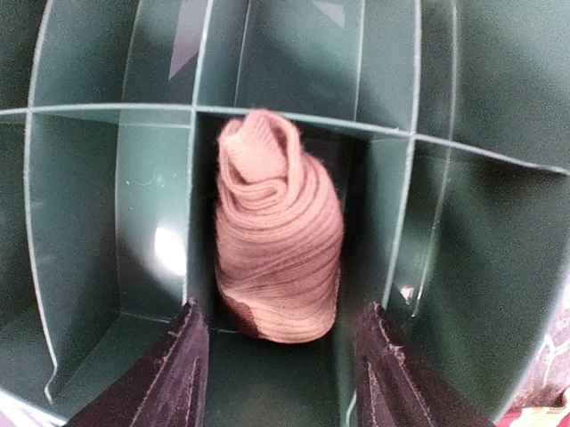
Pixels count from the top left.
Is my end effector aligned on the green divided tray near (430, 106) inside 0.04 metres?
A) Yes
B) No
B) No
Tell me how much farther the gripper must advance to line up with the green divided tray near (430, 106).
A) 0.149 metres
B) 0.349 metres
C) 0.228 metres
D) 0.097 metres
D) 0.097 metres
